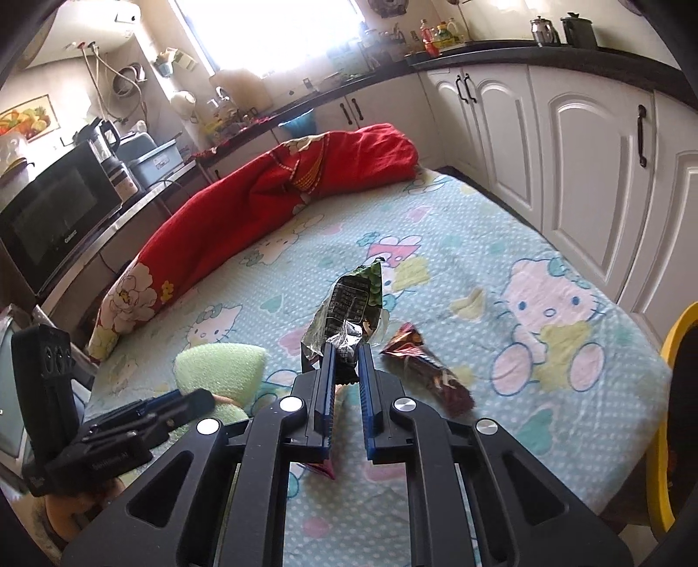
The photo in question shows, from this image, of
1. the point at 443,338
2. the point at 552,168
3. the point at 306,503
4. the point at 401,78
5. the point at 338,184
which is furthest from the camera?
the point at 401,78

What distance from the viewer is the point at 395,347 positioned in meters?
0.183

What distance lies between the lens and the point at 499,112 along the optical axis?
2.186 ft

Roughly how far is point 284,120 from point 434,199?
121.2 cm

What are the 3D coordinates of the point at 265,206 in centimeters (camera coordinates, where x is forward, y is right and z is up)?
(42.6, -13.7, 13.6)

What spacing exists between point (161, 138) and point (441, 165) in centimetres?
178.5

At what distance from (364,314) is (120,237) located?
4.801 ft

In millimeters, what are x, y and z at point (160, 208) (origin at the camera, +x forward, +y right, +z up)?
(1308, -1147, 481)

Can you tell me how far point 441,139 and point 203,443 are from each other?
161.4 centimetres

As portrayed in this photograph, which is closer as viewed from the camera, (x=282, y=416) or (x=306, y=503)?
(x=282, y=416)

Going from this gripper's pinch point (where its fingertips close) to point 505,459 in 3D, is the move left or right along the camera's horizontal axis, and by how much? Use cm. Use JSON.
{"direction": "right", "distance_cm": 4.4}

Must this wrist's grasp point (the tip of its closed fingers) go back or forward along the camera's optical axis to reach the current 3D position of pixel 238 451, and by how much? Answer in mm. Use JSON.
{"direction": "back", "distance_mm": 64}

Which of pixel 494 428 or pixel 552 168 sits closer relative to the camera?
pixel 494 428

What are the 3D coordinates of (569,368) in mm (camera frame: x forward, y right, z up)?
(122, 144, -53)

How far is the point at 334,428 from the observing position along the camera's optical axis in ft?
0.547

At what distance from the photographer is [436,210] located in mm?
293

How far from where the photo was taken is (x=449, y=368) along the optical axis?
0.546ft

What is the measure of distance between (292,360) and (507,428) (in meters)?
0.178

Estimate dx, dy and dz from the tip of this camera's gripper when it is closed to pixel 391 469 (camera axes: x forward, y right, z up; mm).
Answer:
(4, 26, -74)

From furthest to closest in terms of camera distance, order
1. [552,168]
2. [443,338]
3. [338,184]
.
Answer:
[552,168], [338,184], [443,338]

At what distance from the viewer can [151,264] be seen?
374 millimetres

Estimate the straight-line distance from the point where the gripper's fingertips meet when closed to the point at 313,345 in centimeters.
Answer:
2.3

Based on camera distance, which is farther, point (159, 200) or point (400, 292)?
point (159, 200)

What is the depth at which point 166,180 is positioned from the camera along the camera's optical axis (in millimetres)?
891

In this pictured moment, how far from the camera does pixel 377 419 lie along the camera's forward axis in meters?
0.076

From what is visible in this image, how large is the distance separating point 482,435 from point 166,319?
19.08 inches

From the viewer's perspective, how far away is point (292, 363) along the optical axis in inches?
8.76
